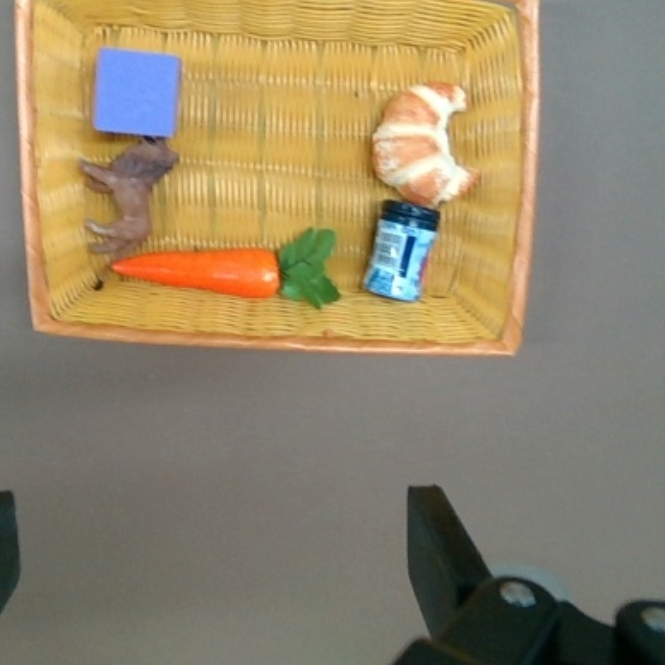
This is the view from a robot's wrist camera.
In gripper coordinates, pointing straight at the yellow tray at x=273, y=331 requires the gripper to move down.
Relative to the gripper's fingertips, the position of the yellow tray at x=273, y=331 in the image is higher.
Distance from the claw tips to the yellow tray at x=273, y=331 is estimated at 375 mm.
